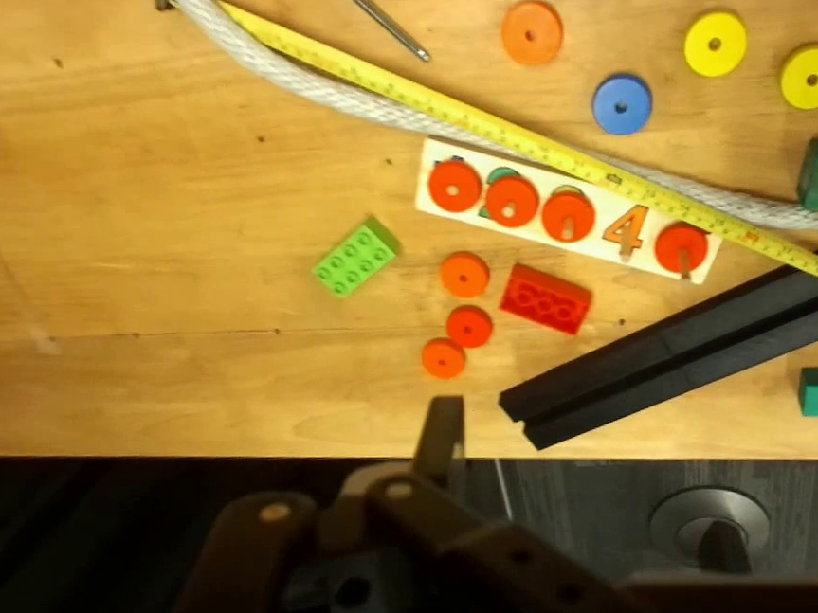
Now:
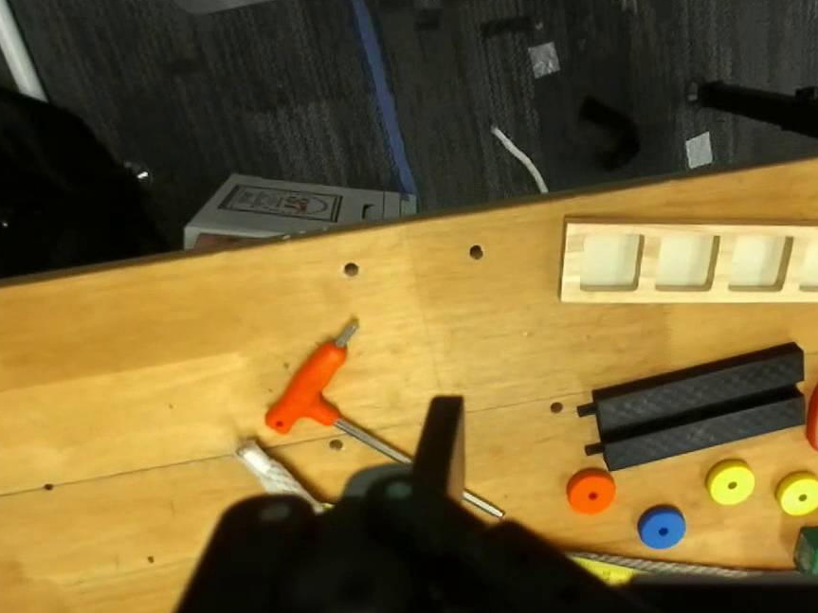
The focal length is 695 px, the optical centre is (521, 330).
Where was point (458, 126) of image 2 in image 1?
out of view
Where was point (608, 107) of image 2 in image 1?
out of view
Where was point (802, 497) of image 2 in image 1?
[812, 80]
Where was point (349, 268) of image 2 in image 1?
out of view
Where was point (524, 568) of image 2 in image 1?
on the gripper
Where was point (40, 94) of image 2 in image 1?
out of view
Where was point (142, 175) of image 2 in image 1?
out of view
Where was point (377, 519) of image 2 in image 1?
on the gripper
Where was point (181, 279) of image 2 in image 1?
out of view
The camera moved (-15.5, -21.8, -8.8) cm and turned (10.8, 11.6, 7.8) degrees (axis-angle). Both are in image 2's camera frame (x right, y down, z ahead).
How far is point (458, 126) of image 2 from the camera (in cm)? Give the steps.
In image 1: out of view, so can't triangulate
Estimated depth: about 128.7 cm
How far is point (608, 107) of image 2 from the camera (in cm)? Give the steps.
In image 1: out of view, so can't triangulate
Estimated depth: about 130.4 cm
